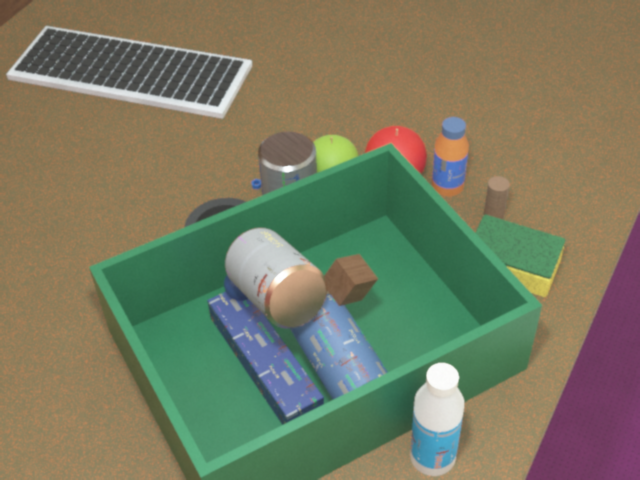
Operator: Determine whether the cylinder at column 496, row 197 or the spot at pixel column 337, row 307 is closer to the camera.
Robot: the spot at pixel column 337, row 307
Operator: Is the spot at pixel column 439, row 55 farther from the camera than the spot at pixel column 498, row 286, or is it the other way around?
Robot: the spot at pixel column 439, row 55
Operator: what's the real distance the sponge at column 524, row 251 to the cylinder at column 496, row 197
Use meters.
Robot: ~0.09m
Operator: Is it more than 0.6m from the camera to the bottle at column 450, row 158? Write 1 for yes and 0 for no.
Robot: 1
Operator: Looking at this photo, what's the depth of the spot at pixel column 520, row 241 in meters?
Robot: ~1.18m
